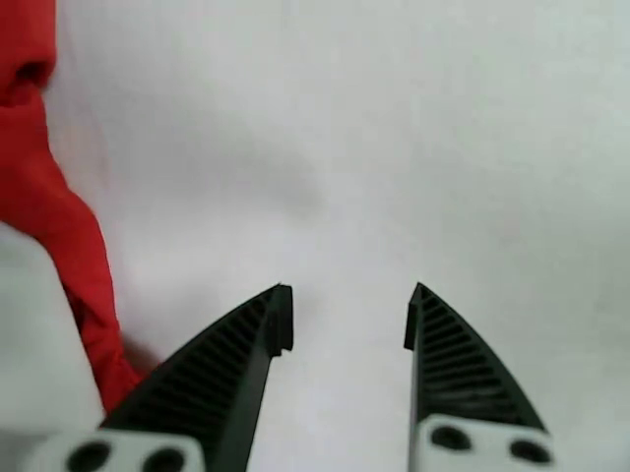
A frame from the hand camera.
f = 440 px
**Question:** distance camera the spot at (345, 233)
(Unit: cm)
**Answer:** 16.4cm

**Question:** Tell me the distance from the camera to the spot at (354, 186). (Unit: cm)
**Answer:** 15.8cm

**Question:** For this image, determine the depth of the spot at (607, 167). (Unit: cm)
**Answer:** 15.7cm

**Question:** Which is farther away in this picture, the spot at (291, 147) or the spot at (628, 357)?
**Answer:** the spot at (628, 357)

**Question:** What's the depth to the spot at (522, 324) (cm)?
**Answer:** 17.5cm

